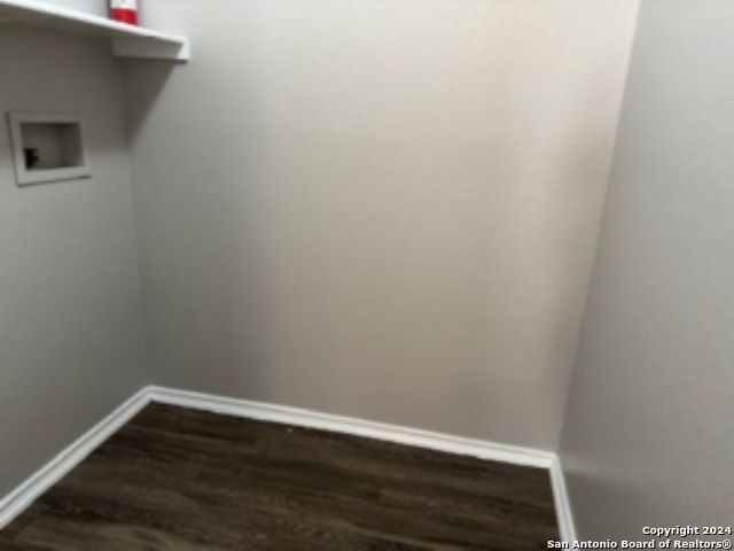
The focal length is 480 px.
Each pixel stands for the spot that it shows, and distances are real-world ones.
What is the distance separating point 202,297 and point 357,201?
81cm

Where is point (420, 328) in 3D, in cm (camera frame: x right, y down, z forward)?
(21, 21, 186)

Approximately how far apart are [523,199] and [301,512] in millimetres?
1322

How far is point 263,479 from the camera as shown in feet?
5.84

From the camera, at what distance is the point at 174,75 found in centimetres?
183

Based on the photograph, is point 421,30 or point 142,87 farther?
point 142,87

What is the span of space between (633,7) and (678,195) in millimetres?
799

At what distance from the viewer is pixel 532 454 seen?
6.23 feet

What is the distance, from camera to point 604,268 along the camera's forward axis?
148 cm

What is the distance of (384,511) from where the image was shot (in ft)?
5.43

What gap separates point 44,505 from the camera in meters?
1.61

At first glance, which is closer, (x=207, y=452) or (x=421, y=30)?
(x=421, y=30)

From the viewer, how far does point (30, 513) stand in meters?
1.58

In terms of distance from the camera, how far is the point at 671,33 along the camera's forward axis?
1.13 m

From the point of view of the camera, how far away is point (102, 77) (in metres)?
1.79

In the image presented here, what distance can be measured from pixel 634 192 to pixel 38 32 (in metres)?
1.85

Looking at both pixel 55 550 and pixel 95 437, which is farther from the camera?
pixel 95 437

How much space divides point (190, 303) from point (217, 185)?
54cm

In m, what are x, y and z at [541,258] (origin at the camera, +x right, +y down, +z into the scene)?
(0.62, -0.06, 1.68)

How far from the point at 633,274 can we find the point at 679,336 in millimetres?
342

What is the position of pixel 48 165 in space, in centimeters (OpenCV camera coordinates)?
(-113, -39, 169)
